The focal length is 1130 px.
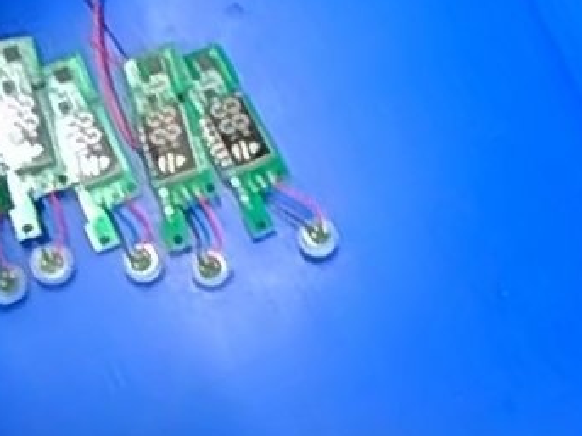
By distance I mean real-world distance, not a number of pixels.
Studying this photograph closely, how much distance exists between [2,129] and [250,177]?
0.051m

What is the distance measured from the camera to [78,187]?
0.751 feet

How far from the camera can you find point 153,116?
23.1 centimetres

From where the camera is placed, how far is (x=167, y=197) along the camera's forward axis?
228 millimetres

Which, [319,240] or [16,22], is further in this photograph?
[16,22]

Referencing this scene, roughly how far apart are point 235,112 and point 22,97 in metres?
0.043

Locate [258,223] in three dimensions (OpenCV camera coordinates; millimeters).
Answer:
(-7, 1, 227)

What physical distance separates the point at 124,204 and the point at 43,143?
0.067ft

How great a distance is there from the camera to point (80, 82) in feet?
0.782

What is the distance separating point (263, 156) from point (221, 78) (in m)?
0.020

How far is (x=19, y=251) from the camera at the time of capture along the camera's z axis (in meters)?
0.226

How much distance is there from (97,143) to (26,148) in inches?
0.56

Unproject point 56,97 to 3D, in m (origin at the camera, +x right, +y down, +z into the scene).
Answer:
(-0.049, -0.025, 0.236)

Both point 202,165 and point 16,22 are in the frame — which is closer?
point 202,165

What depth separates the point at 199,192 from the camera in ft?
0.748

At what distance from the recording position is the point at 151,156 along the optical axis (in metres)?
0.229

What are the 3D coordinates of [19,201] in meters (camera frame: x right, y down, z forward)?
(-0.054, -0.003, 0.227)

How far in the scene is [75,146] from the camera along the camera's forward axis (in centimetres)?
23.1

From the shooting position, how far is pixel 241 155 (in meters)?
0.229
